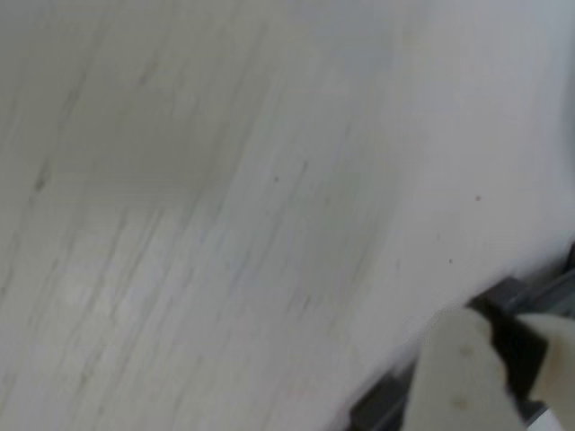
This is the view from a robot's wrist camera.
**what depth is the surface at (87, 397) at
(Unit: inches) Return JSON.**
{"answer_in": 5.1}

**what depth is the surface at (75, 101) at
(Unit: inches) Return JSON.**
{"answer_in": 4.2}

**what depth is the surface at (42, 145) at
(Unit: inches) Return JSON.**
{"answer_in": 4.2}

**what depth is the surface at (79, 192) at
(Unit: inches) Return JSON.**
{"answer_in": 4.5}

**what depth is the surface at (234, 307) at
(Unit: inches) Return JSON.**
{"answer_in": 5.8}

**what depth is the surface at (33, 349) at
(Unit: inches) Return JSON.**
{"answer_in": 4.7}

